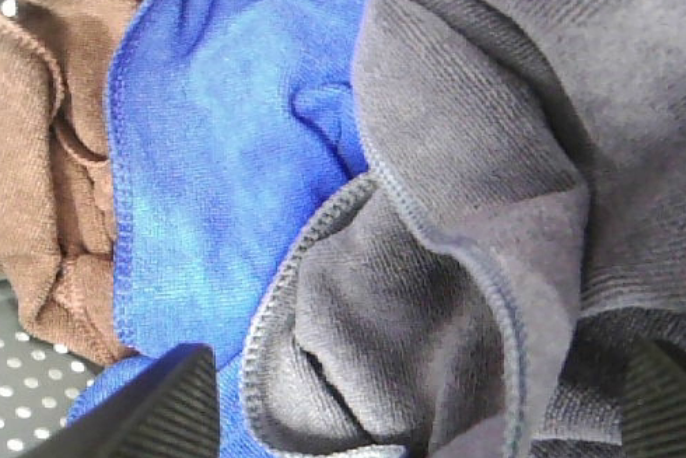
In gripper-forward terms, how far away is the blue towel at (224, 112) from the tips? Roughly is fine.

12 cm

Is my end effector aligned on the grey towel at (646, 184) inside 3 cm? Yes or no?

no

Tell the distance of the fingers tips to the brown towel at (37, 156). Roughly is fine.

17 cm

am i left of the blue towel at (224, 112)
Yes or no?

no

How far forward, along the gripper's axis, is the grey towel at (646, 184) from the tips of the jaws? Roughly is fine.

4 cm

